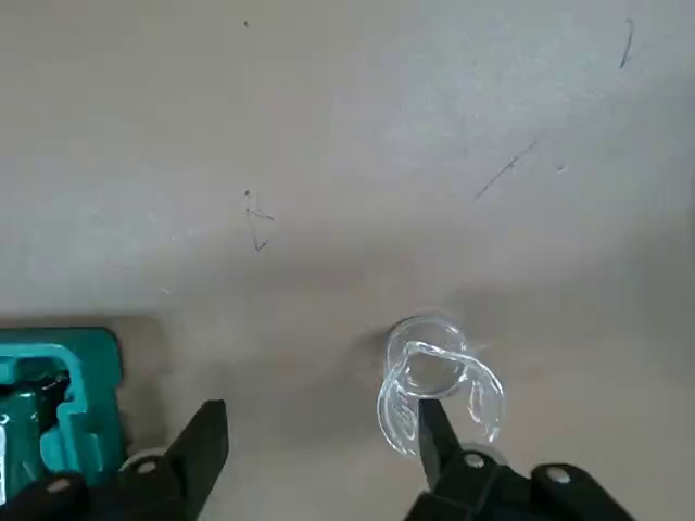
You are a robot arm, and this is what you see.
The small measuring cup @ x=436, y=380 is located 91 millimeters from the end effector's fingertips.
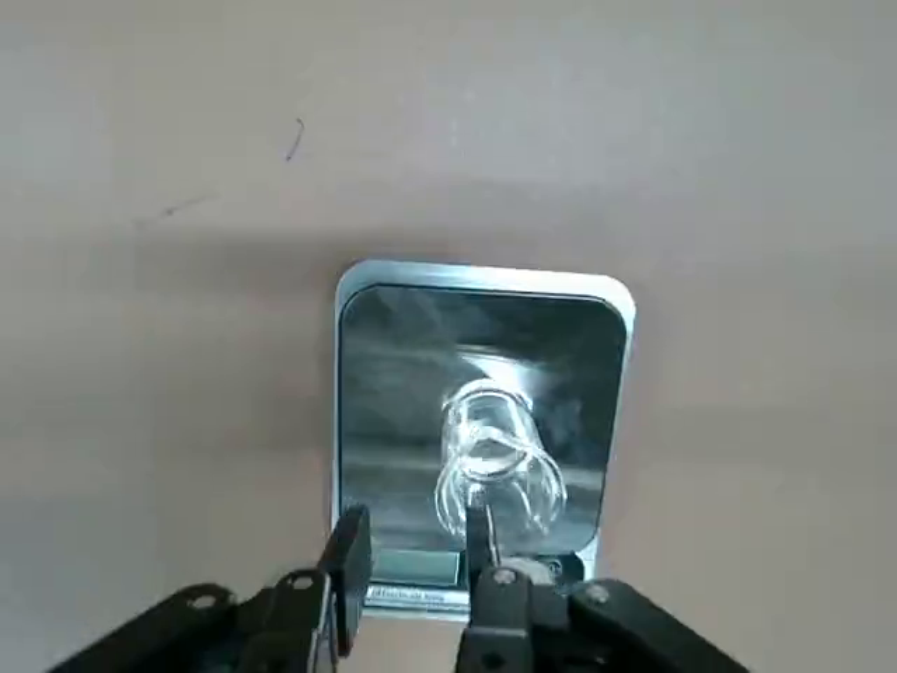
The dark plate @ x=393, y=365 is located 120 millimeters from the end effector's fingertips.
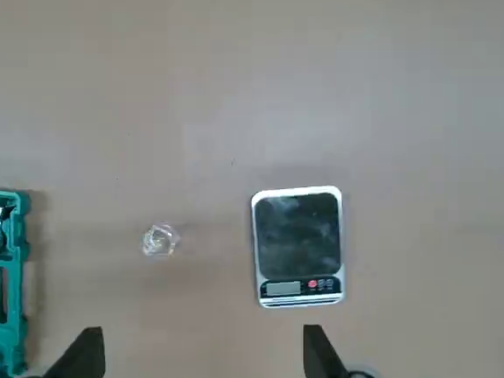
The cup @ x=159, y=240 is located 448 millimeters from the end effector's fingertips.
